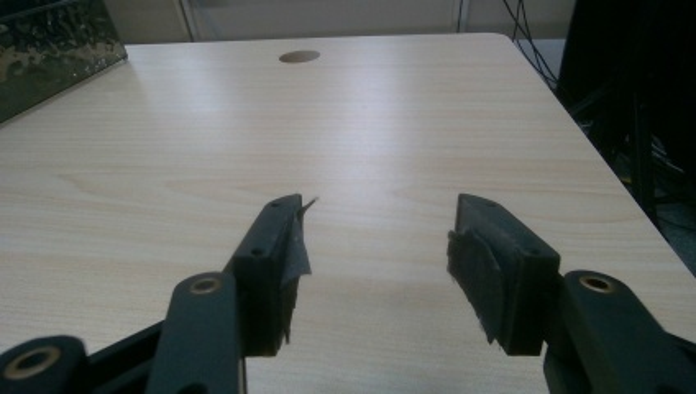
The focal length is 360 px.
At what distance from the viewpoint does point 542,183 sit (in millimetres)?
216

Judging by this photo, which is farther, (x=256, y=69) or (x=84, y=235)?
(x=256, y=69)

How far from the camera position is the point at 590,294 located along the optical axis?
0.210 ft

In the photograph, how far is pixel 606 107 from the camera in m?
1.065

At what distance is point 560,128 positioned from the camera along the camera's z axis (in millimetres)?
264

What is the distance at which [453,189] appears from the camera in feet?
0.708

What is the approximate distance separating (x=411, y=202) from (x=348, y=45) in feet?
1.057

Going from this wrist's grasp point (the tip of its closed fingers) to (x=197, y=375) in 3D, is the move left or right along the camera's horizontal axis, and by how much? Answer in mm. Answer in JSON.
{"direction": "left", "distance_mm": 29}

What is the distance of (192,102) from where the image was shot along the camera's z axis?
34.5 centimetres

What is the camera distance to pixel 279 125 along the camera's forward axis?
0.297 meters

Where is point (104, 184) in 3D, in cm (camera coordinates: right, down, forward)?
(-16.7, -0.8, 24.4)

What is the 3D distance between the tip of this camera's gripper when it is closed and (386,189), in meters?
0.109

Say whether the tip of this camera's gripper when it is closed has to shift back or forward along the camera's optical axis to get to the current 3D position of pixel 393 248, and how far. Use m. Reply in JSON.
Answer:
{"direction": "forward", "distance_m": 0.070}

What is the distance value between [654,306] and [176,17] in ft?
6.079

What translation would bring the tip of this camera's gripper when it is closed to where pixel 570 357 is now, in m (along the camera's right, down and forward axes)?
(0.034, 0.024, -0.045)

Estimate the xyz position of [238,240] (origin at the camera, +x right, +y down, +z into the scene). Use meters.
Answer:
(-0.059, 0.024, 0.193)

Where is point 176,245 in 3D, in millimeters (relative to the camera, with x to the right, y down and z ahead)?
(-93, 26, 193)

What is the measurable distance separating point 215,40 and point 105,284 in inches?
66.19

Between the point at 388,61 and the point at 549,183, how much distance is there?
24.7 centimetres

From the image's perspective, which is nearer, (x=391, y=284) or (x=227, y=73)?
(x=391, y=284)

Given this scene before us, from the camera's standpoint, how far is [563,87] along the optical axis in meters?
1.211

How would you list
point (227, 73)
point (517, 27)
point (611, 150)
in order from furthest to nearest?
point (517, 27)
point (611, 150)
point (227, 73)

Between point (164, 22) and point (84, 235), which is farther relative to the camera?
point (164, 22)

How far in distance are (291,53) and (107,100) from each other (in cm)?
21.3

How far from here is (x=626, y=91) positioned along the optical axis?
1.006 m

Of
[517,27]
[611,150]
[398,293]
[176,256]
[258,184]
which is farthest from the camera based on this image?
[517,27]

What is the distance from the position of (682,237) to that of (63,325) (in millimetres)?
1412
